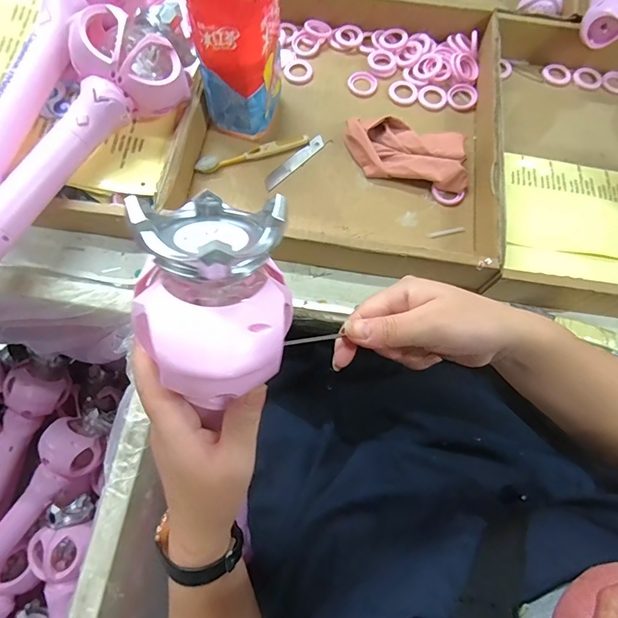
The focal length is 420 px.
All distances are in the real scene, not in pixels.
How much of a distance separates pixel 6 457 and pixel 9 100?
0.517 metres

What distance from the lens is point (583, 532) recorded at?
25.7 cm

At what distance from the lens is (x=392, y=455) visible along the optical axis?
45.0cm

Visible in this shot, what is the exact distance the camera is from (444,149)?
1.585 feet

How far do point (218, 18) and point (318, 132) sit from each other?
6.99 inches

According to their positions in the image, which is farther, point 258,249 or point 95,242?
point 95,242

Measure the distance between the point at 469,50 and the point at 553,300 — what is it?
34.9 cm

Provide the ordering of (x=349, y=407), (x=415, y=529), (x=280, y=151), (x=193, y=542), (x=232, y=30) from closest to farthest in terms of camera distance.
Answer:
(x=193, y=542) < (x=415, y=529) < (x=232, y=30) < (x=280, y=151) < (x=349, y=407)

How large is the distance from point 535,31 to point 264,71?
36.0cm

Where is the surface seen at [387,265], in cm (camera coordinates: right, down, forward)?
(8.1, -4.5, 43.2)

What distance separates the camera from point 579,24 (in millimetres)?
520

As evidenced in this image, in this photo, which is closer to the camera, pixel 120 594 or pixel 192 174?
pixel 120 594

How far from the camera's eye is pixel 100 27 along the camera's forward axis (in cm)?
44.2

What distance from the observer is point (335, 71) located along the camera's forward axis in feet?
1.810

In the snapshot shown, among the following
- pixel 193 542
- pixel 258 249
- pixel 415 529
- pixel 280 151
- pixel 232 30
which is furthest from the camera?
pixel 280 151

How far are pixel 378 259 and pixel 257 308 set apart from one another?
0.789 feet

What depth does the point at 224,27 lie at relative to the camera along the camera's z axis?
38.2 centimetres

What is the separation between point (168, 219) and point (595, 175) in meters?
0.515

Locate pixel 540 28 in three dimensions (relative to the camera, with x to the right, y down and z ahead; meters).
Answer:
(0.291, -0.353, 0.527)

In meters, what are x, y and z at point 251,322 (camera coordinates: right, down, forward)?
(-0.028, 0.006, 0.203)

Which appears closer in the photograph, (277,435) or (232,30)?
(232,30)

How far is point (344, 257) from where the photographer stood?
17.07 inches

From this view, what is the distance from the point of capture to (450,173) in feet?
1.565
